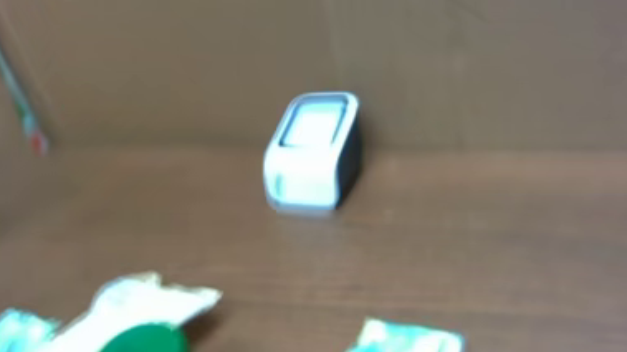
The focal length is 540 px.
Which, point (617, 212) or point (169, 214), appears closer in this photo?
point (617, 212)

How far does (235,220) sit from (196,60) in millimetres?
270

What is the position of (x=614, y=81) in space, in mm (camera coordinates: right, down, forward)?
(294, -92, 551)

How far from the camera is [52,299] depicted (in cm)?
55.6

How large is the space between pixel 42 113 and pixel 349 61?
660 millimetres

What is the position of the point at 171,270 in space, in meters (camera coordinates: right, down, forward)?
(-0.153, 0.101, 0.564)

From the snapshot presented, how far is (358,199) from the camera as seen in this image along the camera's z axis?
0.62 metres

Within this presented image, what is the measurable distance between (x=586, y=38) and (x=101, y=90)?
2.340 feet

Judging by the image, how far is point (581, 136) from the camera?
59.1 cm

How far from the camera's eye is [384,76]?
0.65 metres

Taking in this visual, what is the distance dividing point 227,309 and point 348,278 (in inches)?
4.51

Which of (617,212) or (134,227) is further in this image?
(134,227)

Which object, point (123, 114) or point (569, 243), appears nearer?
point (569, 243)

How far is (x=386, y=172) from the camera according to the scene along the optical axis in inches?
25.77

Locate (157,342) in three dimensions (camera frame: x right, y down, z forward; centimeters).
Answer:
(-10.2, 10.9, 34.1)

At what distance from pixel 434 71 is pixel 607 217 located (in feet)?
0.77

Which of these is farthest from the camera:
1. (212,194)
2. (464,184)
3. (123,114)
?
(123,114)

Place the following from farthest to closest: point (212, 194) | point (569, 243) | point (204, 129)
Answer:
1. point (204, 129)
2. point (212, 194)
3. point (569, 243)

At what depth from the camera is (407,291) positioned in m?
0.46

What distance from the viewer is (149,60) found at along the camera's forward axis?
0.80 metres

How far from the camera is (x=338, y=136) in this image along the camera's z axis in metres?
0.60

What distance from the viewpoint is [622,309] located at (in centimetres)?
40.3

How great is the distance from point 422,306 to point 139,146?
0.63 m
